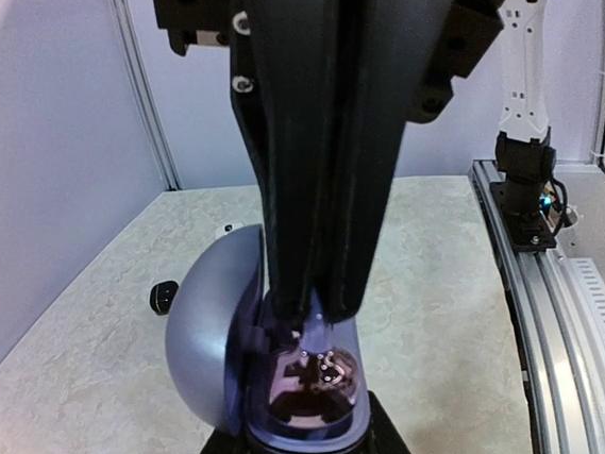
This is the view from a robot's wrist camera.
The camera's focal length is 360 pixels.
**Depth reading at the spot at (550, 173)? No need to be exact.**
about 42 cm

**quick check: the spot at (12, 211) or the spot at (150, 107) closer to cam?**
the spot at (12, 211)

**Roughly how much farther back than the spot at (239, 251) is the spot at (516, 257)? No need to be exact.**
about 36 cm

**Which one is closer up, the spot at (288, 240) or the spot at (595, 39)?**
the spot at (288, 240)

**Q: distance between the spot at (12, 211) and the spot at (239, 251)? No need to be exact.**
about 61 cm

